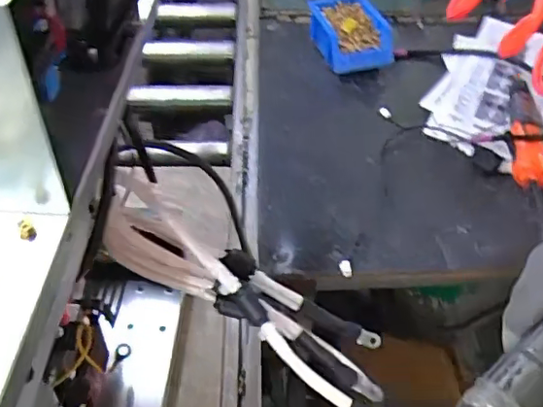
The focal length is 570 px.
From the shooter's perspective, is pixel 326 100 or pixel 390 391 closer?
pixel 326 100

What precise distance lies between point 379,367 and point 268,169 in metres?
0.829

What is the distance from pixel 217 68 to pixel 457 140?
1.655ft

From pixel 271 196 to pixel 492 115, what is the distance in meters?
0.397

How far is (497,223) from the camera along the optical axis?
0.744 m

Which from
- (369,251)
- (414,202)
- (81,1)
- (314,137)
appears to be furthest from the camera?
(314,137)

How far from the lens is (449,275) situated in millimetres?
696

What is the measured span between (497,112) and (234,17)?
57.1 centimetres

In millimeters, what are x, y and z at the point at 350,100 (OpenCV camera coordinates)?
(128, -166, 929)

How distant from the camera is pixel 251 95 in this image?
36.85 inches

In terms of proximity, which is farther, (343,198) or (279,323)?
(343,198)

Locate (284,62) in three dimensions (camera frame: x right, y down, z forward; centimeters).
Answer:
(2.3, -24.5, 100.4)

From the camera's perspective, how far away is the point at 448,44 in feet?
3.818

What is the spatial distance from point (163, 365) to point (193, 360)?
43 mm

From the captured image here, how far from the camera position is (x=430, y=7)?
3.682ft

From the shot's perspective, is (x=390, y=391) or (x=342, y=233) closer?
(x=342, y=233)

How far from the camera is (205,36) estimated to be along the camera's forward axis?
49.65 inches

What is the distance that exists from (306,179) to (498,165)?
279mm

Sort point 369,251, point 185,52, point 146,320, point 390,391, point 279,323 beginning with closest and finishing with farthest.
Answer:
point 279,323
point 146,320
point 369,251
point 185,52
point 390,391

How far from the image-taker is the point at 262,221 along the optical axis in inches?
28.82

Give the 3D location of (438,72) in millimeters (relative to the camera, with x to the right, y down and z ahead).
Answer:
(290, -226, 992)

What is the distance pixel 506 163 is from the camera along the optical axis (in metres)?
0.816

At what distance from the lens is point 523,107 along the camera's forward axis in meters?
0.853
